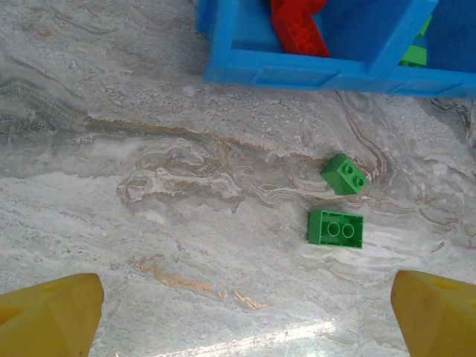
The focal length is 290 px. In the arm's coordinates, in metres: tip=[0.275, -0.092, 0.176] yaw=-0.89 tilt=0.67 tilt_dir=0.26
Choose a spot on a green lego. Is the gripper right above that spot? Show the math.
Green lego: at (341, 172)
Going straight down, the gripper lands at: (185, 249)
Error right in the picture ≈ 0.136 m
Error up in the picture ≈ 0.068 m
Picture right, in the arm's axes = (cos(yaw), sin(yaw)) = (cos(-0.89), sin(-0.89)) = (0.629, -0.777)
Picture up, in the arm's axes = (-sin(yaw), cos(yaw)) = (0.777, 0.629)
Move = error right × picture right + error up × picture up = 0.136 × (0.629, -0.777) + 0.068 × (0.777, 0.629) = (0.138, -0.063) m
New position = tip + move = (0.275, -0.092) + (0.138, -0.063) = (0.413, -0.155) m
Length of the move = √(0.138² + (-0.063)²) = 0.152 m
Lined up (within 0.02 m)? 0.152 ≥ 0.02, so no
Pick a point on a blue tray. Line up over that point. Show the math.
Blue tray: at (367, 33)
Going straight down, the gripper lands at: (185, 249)
Error right in the picture ≈ 0.141 m
Error up in the picture ≈ 0.184 m
Picture right, in the arm's axes = (cos(yaw), sin(yaw)) = (cos(-0.89), sin(-0.89)) = (0.629, -0.777)
Picture up, in the arm's axes = (-sin(yaw), cos(yaw)) = (0.777, 0.629)
Move = error right × picture right + error up × picture up = 0.141 × (0.629, -0.777) + 0.184 × (0.777, 0.629) = (0.232, 0.006) m
New position = tip + move = (0.275, -0.092) + (0.232, 0.006) = (0.507, -0.086) m
Length of the move = √(0.232² + 0.006²) = 0.232 m
Lined up before moving (within 0.02 m)? 0.232 ≥ 0.02, so no
